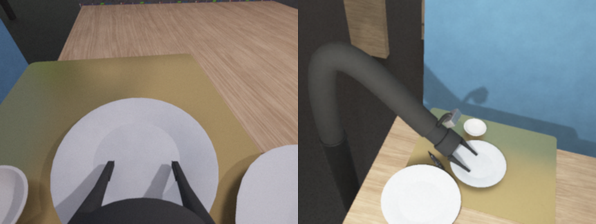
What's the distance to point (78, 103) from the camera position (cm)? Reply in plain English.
25.9 centimeters.
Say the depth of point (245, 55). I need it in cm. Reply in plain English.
Maybe 38.7 centimeters.
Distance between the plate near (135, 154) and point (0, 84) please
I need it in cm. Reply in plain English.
roughly 75.8 centimeters
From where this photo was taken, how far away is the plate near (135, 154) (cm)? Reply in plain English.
Maybe 19.3 centimeters.
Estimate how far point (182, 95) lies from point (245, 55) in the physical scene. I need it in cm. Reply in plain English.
Roughly 24.1 centimeters.
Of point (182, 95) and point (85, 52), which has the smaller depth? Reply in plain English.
Point (182, 95) is in front.
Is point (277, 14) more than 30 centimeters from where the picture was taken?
yep
